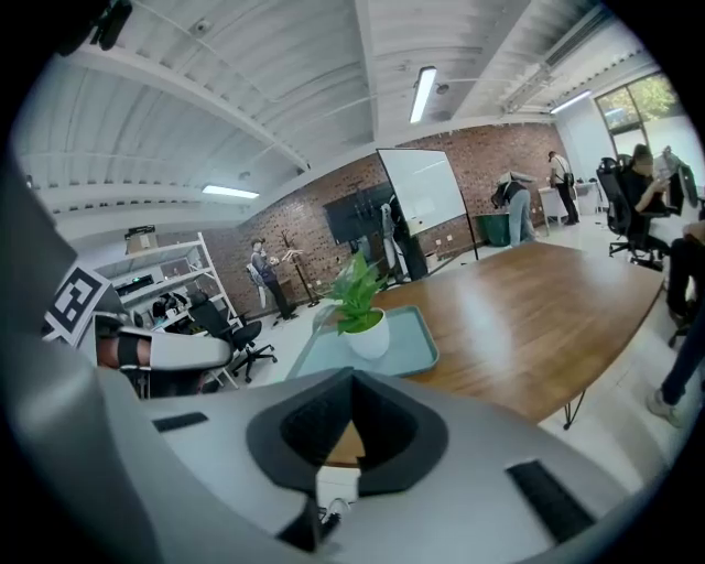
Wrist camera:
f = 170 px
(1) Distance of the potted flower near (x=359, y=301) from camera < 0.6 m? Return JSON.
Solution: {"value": true}
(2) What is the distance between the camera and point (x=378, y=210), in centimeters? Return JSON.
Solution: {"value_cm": 248.3}
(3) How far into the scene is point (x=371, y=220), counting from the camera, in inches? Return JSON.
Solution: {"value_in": 97.6}
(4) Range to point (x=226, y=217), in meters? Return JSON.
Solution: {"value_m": 3.419}
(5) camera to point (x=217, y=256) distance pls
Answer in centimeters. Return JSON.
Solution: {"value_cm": 413.3}
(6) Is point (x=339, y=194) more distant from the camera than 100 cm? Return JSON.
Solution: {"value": true}
